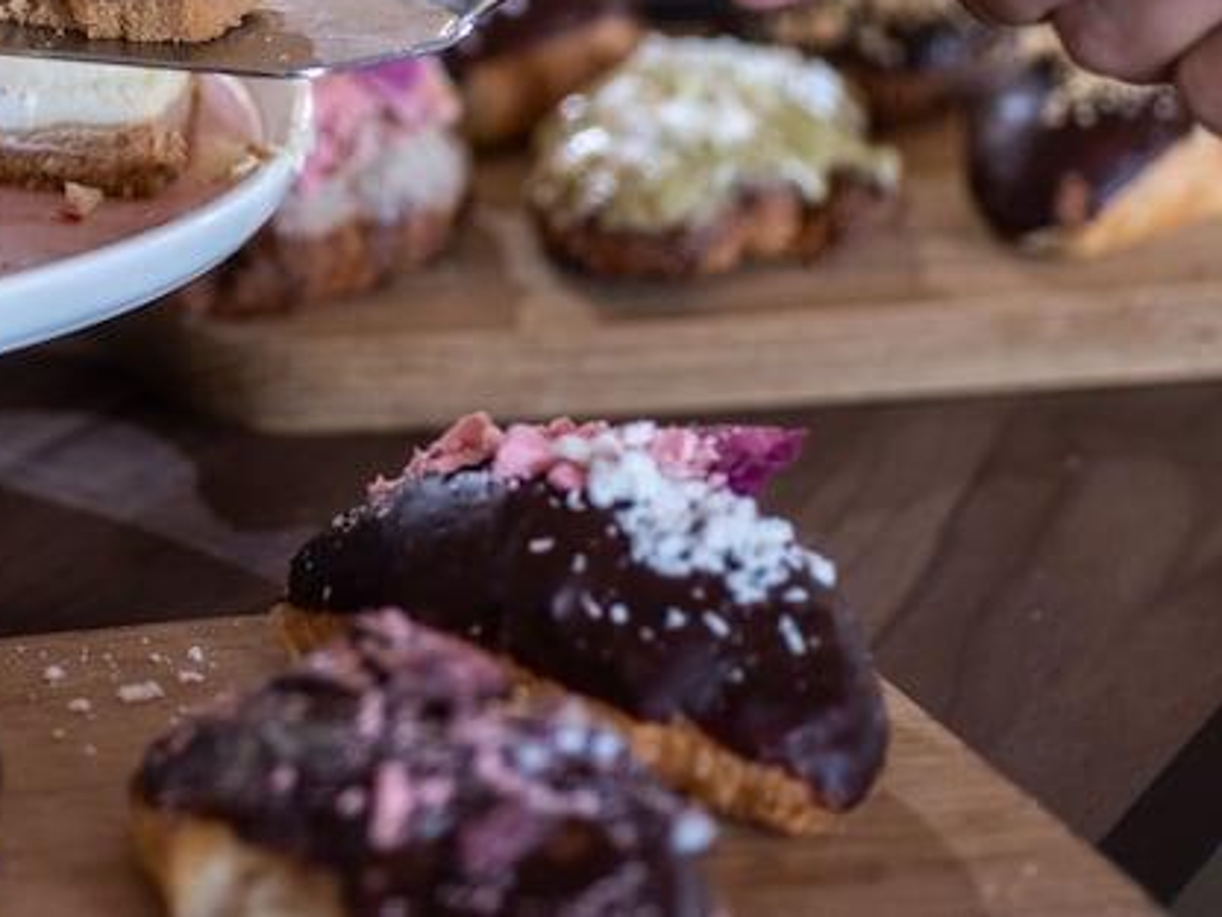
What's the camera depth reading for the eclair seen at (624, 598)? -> About 751 mm
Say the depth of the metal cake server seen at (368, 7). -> About 841 mm
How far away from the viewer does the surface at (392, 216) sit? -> About 940 mm
